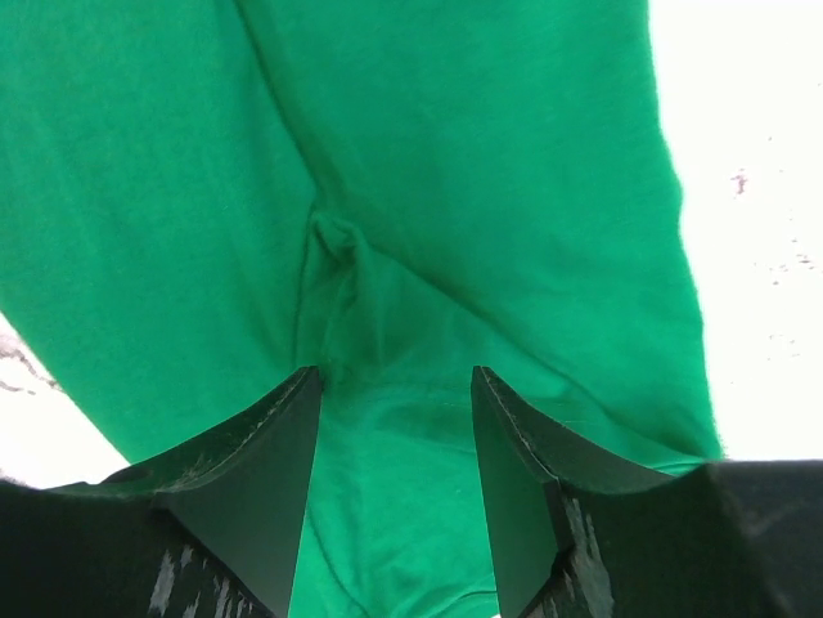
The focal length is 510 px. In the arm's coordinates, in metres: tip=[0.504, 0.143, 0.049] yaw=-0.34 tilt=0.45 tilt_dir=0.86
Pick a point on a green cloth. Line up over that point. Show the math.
Green cloth: pixel (395, 196)
Spot straight below the gripper: (386, 348)
Gap right in the image: about 0.005 m
Gap up in the image: about 0.048 m
Image right, in the arm's axes = (cos(yaw), sin(yaw)) = (cos(-0.34), sin(-0.34)) = (0.943, -0.333)
Image up, in the arm's axes = (-sin(yaw), cos(yaw)) = (0.333, 0.943)
Move = gap right * image right + gap up * image up = 0.005 * (0.943, -0.333) + 0.048 * (0.333, 0.943) = (0.021, 0.044) m
New position = tip + move = (0.504, 0.143) + (0.021, 0.044) = (0.525, 0.187) m
Length of the move = sqrt(0.021^2 + 0.044^2) = 0.049 m
Already lined up (within 0.02 m)? 0.049 >= 0.02, so no
